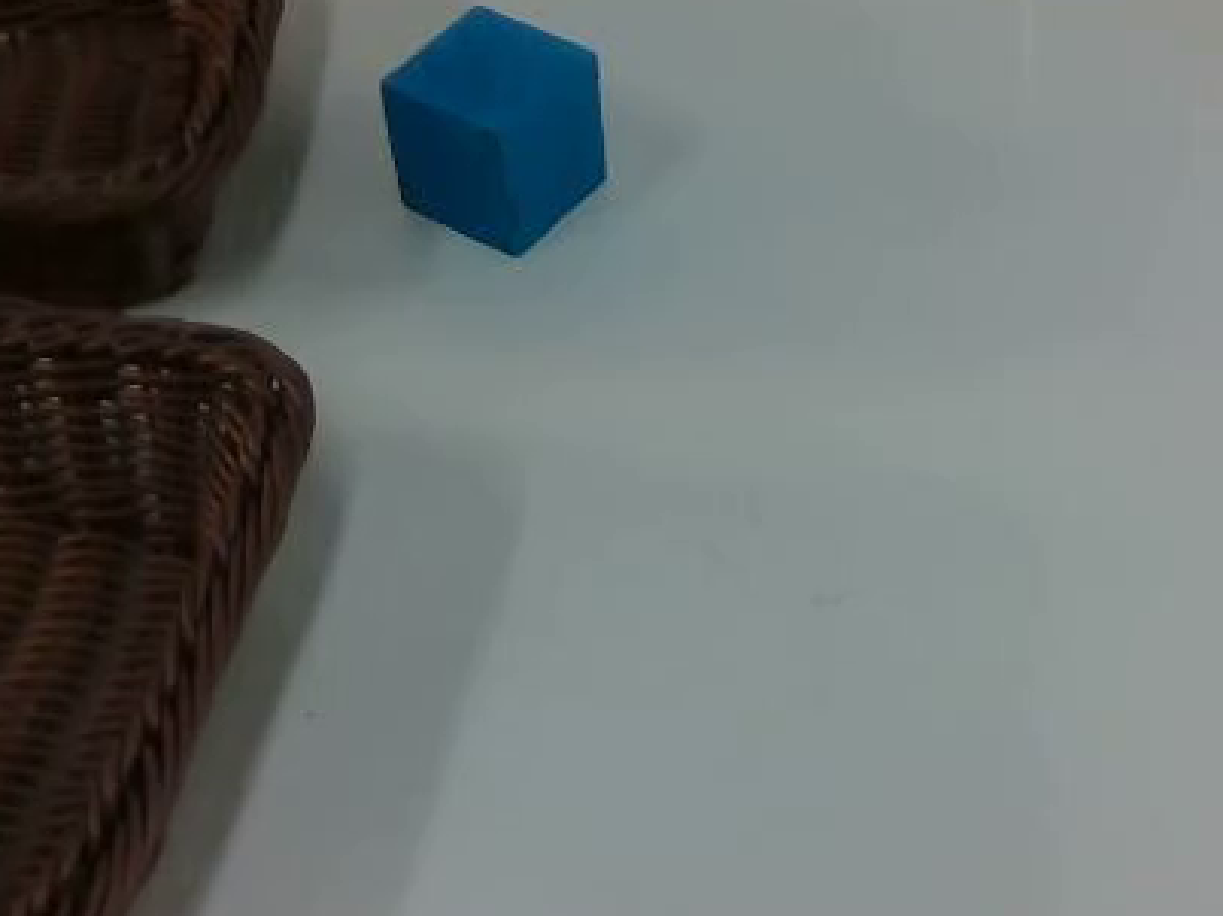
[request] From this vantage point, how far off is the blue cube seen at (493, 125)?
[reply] The blue cube seen at (493, 125) sits about 55.2 cm away.
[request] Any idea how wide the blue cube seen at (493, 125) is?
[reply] Probably around 7.7 cm.
